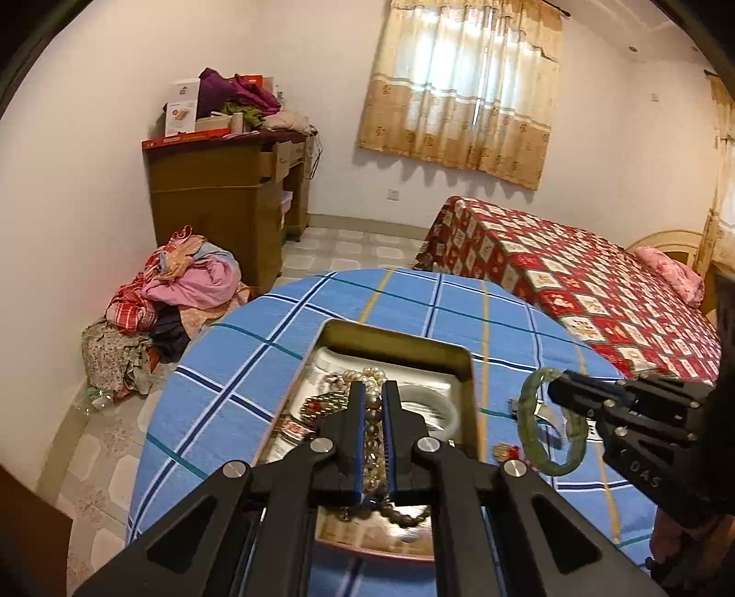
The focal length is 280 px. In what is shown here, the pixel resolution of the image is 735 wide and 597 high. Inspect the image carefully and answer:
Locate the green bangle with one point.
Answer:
(542,423)

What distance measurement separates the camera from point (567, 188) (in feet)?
6.044

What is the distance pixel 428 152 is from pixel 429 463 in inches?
84.44

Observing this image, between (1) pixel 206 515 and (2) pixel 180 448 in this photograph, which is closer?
(1) pixel 206 515

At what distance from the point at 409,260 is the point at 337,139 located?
1056 mm

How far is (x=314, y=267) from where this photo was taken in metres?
1.663

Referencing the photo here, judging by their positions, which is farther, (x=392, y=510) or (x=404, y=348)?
(x=404, y=348)

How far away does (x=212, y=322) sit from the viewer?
97.1 cm

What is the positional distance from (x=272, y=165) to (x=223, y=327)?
2.953ft

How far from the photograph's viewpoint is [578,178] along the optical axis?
1766 mm

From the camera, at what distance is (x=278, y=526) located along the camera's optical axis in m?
0.047

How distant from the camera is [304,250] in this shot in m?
1.841

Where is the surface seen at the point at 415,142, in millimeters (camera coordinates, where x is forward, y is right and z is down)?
(1733, 315, -1250)

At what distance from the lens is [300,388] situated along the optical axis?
0.775ft

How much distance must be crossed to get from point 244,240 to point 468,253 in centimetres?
90.3

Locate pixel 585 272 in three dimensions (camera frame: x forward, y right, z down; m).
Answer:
(0.704, 0.681, -0.142)

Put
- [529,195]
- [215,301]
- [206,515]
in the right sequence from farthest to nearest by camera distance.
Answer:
[529,195]
[215,301]
[206,515]

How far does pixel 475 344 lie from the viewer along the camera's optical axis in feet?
1.090
